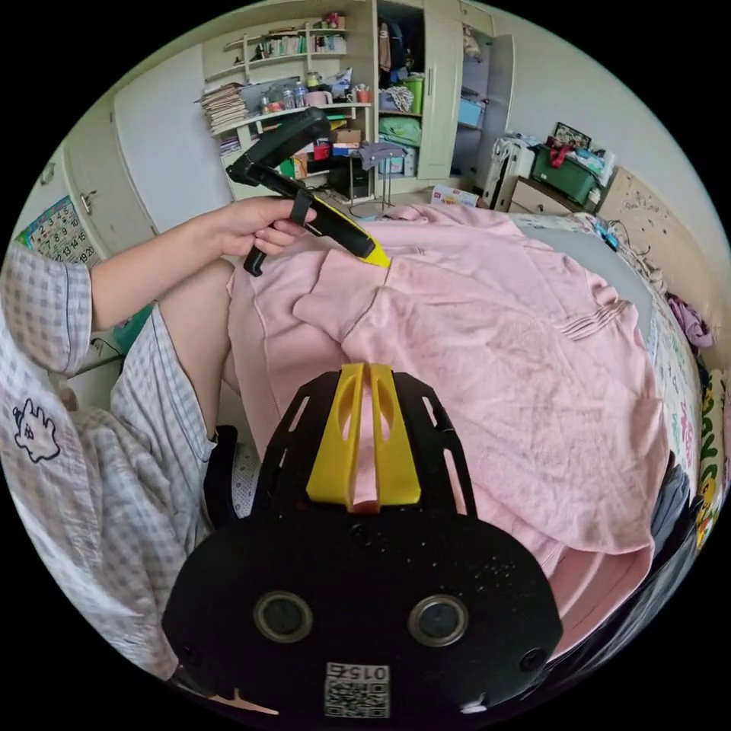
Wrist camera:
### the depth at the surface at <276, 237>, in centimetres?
24.0 cm

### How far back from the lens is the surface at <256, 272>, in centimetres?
27.1 cm

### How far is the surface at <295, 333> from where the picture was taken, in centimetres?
23.9 cm

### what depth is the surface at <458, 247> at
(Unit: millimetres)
343 mm

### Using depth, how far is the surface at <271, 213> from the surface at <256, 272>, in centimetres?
9.1 cm

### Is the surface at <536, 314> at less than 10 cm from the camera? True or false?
false

